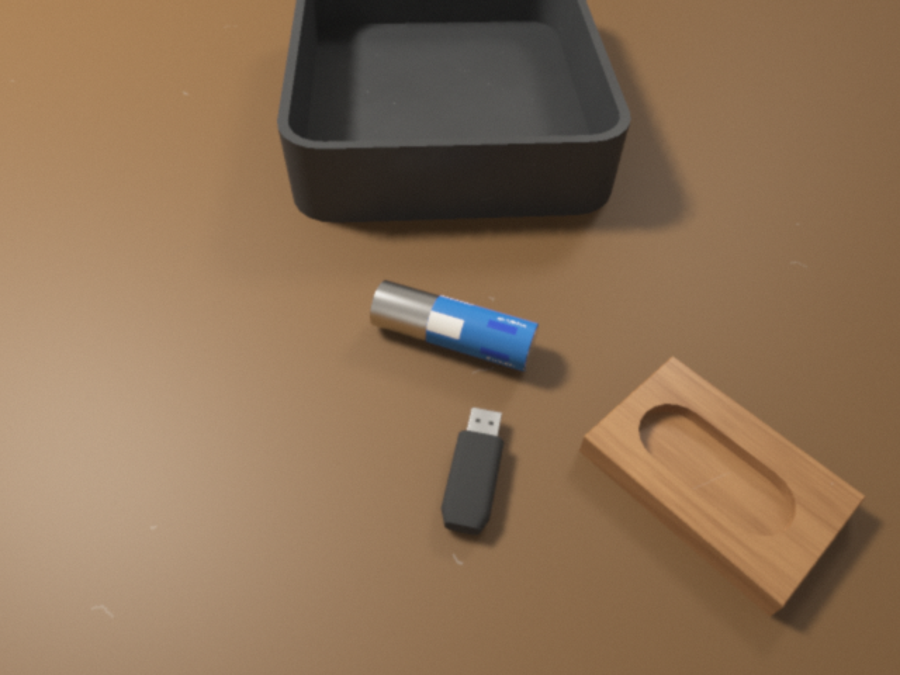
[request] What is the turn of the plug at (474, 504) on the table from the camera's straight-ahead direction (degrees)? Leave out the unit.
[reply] 11
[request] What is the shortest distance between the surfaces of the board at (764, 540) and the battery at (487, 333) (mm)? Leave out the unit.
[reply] 38
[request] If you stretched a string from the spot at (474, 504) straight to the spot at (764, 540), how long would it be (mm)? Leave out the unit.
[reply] 100
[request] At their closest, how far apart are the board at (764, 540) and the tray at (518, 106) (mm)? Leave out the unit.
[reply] 102
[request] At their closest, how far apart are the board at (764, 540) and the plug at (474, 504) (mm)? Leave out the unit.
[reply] 30
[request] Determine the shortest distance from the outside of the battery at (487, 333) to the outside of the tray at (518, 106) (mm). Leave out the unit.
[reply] 54
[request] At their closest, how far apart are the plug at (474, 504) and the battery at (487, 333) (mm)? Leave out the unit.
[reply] 22
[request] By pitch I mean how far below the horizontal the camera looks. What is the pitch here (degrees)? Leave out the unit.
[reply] 52
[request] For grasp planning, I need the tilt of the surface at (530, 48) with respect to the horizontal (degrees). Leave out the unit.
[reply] 0
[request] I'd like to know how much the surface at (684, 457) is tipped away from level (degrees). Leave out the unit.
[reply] 0
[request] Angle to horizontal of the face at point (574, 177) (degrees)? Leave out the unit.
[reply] 90
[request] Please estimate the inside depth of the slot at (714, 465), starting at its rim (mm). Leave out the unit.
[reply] 6
